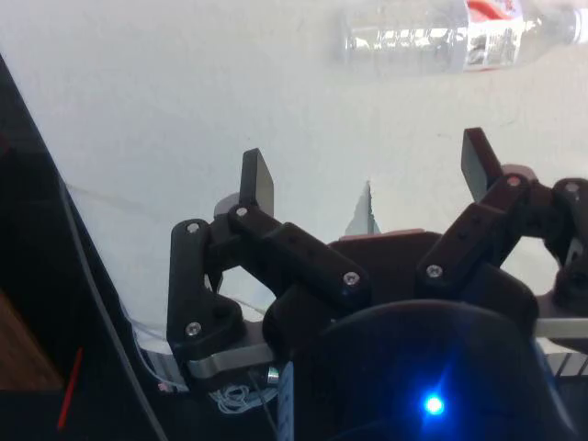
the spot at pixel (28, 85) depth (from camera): 0.591 m
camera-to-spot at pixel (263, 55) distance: 0.569 m
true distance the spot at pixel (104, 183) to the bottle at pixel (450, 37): 0.434 m
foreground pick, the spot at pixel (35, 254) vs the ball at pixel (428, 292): not in frame
